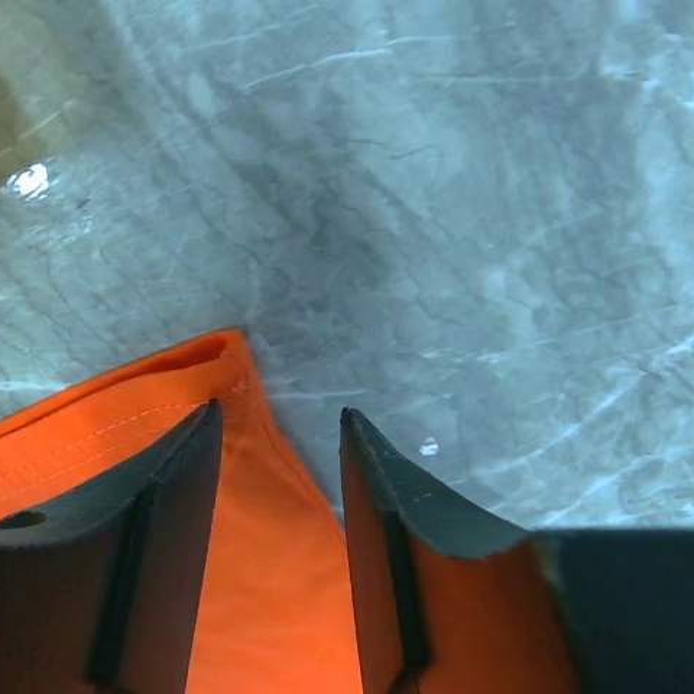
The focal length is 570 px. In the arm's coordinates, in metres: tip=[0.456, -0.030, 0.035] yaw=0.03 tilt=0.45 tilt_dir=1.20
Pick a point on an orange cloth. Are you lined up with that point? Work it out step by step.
Orange cloth: pixel (276, 625)
Going straight down, the gripper lands at: (269, 379)
Error right in the picture ≈ 0.001 m
Error up in the picture ≈ -0.113 m
Picture right, in the arm's axes = (cos(yaw), sin(yaw)) = (cos(0.03), sin(0.03)) = (1.000, 0.030)
Picture up, in the arm's axes = (-sin(yaw), cos(yaw)) = (-0.030, 1.000)
Move = error right × picture right + error up × picture up = 0.001 × (1.000, 0.030) + (-0.113) × (-0.030, 1.000) = (0.004, -0.113) m
New position = tip + move = (0.456, -0.030) + (0.004, -0.113) = (0.460, -0.143) m
Distance to move = √(0.004² + (-0.113)²) = 0.113 m
Lined up (within 0.02 m)? 0.113 ≥ 0.02, so no
